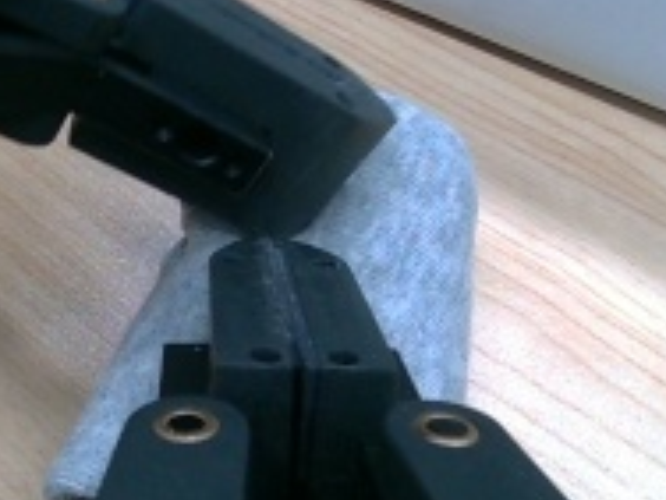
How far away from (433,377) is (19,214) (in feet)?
0.306

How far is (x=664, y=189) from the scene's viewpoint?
17.1 cm

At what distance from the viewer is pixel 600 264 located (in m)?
0.156

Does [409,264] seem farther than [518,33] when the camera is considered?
No

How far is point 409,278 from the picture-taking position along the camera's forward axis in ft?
0.329

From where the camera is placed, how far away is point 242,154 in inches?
3.62

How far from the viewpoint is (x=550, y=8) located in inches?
7.04

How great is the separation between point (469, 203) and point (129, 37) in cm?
5.4

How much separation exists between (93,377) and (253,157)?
0.057 meters

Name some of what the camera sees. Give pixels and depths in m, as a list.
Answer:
- rolled cloth [423, 210]: 0.104 m

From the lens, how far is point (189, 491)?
0.059 meters

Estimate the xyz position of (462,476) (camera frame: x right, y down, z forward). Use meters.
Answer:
(0.010, 0.019, 0.065)

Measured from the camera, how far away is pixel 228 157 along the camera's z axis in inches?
3.76

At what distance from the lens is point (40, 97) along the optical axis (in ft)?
0.274

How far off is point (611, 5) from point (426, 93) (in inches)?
1.58

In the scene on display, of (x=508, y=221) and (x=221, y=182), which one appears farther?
(x=508, y=221)

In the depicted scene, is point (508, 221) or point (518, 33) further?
point (518, 33)

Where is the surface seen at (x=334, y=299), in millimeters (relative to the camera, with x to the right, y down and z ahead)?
(0, 5, 84)
